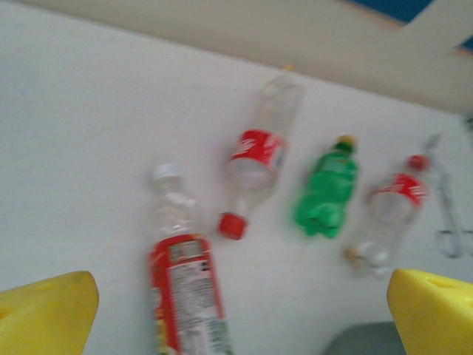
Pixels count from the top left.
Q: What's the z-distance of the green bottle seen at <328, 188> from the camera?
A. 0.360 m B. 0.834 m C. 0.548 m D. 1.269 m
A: A. 0.360 m
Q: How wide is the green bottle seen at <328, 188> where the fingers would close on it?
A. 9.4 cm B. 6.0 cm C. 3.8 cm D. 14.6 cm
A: B. 6.0 cm
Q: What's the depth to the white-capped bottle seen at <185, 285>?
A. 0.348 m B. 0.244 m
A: B. 0.244 m
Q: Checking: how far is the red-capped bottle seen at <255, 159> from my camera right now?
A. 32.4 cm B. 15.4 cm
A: A. 32.4 cm
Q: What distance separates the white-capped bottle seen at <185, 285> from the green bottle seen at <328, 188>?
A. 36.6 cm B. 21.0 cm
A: B. 21.0 cm
